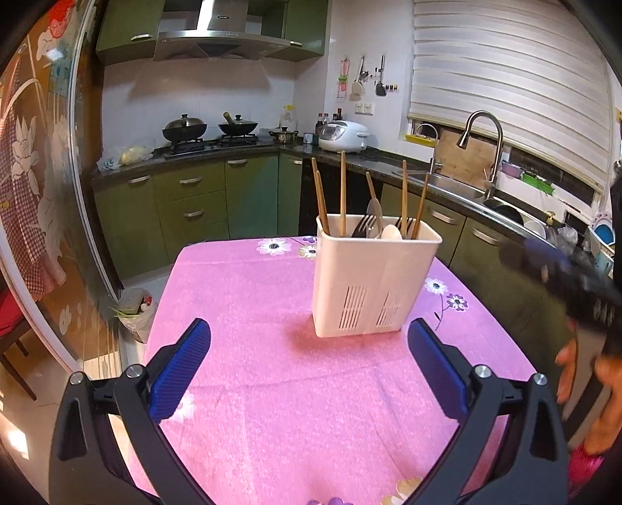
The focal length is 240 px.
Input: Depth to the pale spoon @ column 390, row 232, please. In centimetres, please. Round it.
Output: 26 cm.
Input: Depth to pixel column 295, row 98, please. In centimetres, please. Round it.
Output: 193 cm.
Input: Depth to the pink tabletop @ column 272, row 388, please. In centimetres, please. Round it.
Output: 25 cm.
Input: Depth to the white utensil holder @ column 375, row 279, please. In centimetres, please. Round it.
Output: 26 cm.
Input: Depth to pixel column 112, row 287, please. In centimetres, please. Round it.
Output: 107 cm.
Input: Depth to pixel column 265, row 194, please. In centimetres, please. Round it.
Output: 169 cm.
